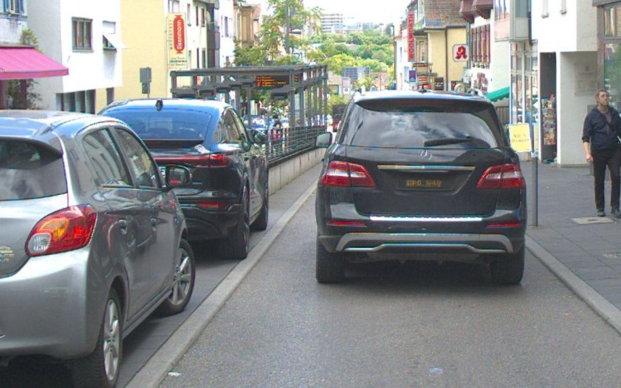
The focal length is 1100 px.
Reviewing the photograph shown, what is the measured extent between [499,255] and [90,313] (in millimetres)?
5268

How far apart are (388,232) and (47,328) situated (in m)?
4.09

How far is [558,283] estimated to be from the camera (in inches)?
396

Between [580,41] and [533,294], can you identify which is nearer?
[533,294]

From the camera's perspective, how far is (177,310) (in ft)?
27.6

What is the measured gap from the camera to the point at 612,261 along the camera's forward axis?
11.0m

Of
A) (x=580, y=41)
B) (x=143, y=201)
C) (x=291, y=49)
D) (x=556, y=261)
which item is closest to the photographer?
(x=143, y=201)

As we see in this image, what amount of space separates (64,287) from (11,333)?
325 mm

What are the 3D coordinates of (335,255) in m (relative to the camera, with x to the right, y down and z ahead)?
(0.22, 0.51, 9.71)

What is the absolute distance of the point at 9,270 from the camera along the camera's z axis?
5.62m

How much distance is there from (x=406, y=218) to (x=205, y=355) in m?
2.61

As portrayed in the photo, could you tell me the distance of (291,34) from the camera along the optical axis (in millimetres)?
46096

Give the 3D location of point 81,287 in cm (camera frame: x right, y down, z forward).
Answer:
(-113, 44, 562)

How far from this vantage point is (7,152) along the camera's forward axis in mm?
5745

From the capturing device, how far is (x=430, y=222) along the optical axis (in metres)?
9.15

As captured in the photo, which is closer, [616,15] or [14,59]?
[616,15]

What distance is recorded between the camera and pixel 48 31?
41453 mm

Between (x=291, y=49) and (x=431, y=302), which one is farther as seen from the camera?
(x=291, y=49)

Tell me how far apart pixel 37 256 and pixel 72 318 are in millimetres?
342

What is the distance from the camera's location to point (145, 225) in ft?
22.7

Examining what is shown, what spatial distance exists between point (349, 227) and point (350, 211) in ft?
0.43

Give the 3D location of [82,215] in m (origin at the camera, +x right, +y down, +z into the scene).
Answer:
(-1.17, 0.10, 5.80)

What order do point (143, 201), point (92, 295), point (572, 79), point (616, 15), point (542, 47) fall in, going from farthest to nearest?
point (542, 47), point (572, 79), point (616, 15), point (143, 201), point (92, 295)
